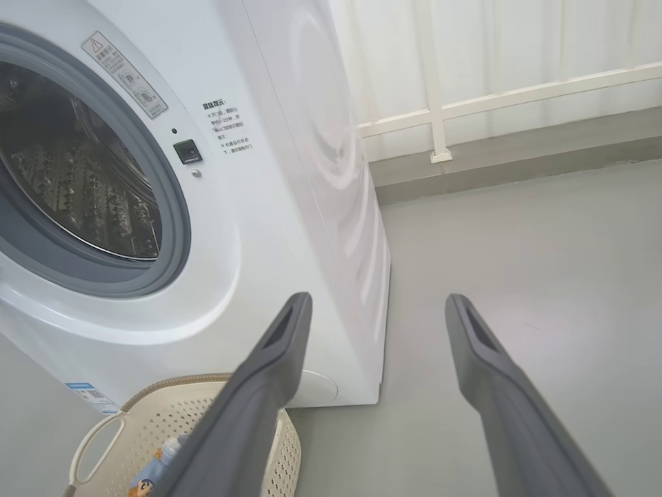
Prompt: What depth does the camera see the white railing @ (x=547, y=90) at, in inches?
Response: 40.6

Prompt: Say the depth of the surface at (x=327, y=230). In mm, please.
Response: 430

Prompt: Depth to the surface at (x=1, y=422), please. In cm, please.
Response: 85.5

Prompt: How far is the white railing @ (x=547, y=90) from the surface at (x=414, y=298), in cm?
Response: 83.3

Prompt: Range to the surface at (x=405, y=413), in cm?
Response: 53.4

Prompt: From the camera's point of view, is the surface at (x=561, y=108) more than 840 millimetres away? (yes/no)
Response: yes

